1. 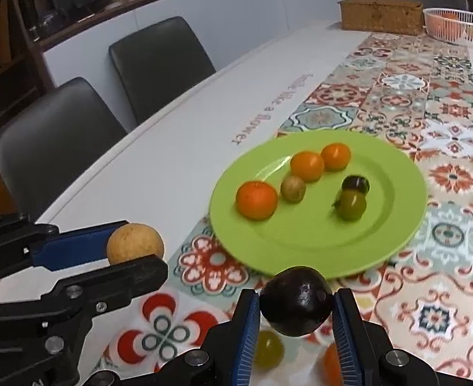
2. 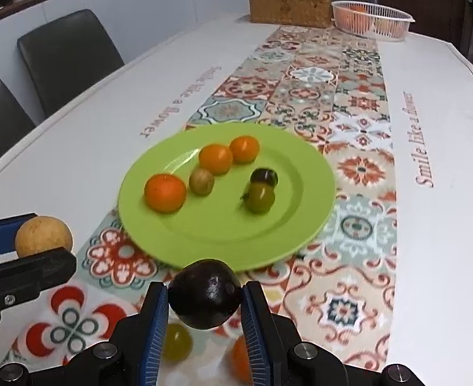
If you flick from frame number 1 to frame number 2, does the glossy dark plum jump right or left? left
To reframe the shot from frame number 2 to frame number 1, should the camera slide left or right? left
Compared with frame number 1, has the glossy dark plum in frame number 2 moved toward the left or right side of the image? left
